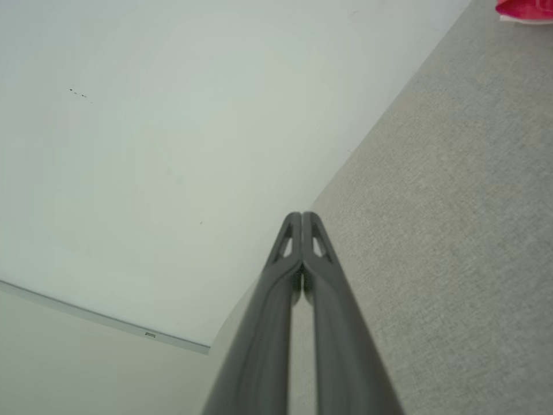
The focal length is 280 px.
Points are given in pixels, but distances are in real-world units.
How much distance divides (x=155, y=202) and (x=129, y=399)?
28.29 inches

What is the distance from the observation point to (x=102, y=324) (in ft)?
3.534

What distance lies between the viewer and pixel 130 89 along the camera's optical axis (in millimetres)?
596

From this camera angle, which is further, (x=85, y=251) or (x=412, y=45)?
(x=85, y=251)

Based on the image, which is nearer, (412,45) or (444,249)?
(444,249)

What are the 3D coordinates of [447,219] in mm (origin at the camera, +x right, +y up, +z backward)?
(128, -9, -200)

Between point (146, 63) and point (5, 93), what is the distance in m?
0.348

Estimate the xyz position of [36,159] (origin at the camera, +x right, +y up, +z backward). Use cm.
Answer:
(-59.7, 11.9, -72.5)

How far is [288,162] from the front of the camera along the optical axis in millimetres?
653

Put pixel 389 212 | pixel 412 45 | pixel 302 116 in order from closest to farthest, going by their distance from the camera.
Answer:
pixel 389 212 → pixel 412 45 → pixel 302 116

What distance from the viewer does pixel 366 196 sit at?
0.322 metres

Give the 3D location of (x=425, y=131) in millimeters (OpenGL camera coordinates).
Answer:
(151, 77, -272)

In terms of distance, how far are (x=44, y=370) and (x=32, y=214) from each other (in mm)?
498

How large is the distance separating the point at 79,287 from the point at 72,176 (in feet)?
1.573

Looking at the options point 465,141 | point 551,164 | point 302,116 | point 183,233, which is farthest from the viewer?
point 183,233

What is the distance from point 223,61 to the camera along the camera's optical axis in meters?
0.543

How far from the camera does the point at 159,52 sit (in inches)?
21.50

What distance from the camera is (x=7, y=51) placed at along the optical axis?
1.884 feet

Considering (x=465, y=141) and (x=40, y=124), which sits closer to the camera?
(x=465, y=141)

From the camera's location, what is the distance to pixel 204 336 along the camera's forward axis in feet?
3.763

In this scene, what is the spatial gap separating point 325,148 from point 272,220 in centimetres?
24.6

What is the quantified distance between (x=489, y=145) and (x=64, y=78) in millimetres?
753

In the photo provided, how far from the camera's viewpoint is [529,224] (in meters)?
0.147
